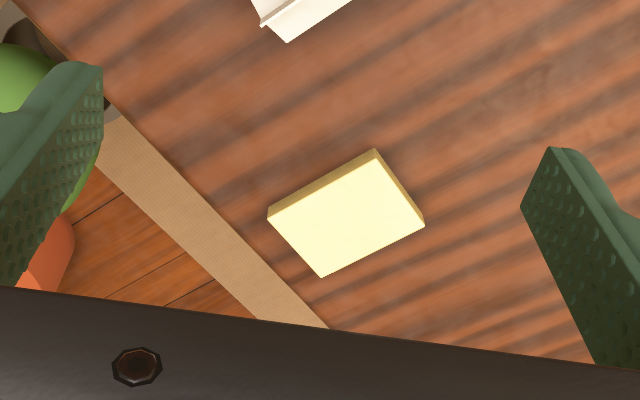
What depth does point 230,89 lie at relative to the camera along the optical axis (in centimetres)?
54.7

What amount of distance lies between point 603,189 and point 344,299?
0.581 meters

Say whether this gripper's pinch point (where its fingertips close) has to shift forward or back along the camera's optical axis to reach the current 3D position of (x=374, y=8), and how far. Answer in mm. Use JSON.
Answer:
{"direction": "forward", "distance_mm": 353}

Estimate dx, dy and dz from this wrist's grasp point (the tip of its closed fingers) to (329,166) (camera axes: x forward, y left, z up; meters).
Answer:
(0.445, -0.008, 0.019)

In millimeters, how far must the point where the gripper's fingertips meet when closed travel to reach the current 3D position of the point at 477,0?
403

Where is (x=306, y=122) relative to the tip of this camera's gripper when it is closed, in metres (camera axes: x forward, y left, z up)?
(0.416, 0.015, 0.059)

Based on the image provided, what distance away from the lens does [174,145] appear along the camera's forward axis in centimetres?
58.1

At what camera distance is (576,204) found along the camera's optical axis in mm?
135

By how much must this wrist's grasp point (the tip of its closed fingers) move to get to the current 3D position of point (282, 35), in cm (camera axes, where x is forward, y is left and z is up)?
(29.6, 3.0, 10.8)

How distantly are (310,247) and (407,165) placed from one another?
5.23 inches

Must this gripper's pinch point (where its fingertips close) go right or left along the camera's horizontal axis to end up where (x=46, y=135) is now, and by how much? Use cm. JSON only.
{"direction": "left", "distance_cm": 5.3}

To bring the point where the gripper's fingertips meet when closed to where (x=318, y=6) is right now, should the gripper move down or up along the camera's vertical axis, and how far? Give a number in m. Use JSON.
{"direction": "up", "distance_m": 0.125}

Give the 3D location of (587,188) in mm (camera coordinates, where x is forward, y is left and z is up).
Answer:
(137, -61, 3)

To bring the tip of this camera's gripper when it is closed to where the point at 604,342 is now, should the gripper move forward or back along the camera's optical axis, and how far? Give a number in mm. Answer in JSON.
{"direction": "back", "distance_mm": 35}

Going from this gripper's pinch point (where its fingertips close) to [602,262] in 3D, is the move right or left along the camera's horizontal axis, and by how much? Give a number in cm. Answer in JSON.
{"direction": "right", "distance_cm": 5.6}

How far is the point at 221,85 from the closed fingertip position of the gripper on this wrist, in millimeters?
413

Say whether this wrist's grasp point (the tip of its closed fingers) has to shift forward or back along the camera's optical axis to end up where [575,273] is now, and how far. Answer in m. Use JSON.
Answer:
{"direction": "back", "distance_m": 0.021}

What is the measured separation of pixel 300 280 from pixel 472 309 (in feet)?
0.692

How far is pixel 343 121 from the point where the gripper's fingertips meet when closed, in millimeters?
420

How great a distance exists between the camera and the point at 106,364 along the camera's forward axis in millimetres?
58
